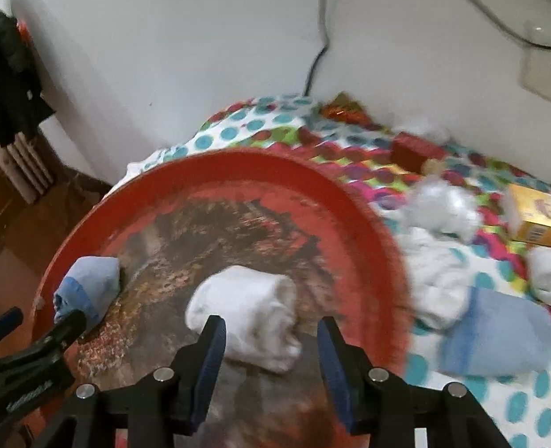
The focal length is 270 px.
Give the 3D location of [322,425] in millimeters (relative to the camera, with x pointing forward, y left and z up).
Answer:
(130, -30, -121)

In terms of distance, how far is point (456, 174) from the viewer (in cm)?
25.5

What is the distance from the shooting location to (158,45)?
0.442m

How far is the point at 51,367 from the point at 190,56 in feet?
1.718

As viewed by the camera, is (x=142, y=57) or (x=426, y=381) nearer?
(x=426, y=381)

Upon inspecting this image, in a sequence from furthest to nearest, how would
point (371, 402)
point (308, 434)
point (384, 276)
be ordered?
point (384, 276) > point (308, 434) > point (371, 402)

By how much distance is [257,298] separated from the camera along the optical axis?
139mm

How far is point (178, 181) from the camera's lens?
296mm

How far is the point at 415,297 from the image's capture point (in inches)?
6.03

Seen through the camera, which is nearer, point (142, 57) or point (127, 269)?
point (127, 269)

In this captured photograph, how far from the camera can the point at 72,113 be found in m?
0.956

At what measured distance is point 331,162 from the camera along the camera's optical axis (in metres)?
0.295

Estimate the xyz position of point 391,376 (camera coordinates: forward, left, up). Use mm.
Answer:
(69, -36, -46)

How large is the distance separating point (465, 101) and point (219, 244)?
0.330m

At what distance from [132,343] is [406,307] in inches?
8.06

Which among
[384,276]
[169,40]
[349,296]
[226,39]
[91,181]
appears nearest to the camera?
[384,276]

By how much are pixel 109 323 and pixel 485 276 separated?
331mm

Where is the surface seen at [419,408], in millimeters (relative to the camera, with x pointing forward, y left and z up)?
(59, -44, -53)

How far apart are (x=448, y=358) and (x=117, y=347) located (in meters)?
0.251

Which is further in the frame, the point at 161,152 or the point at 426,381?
the point at 161,152

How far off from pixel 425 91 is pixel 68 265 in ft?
1.512

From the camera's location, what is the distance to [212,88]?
46.9cm

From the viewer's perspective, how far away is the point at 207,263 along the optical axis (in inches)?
9.02
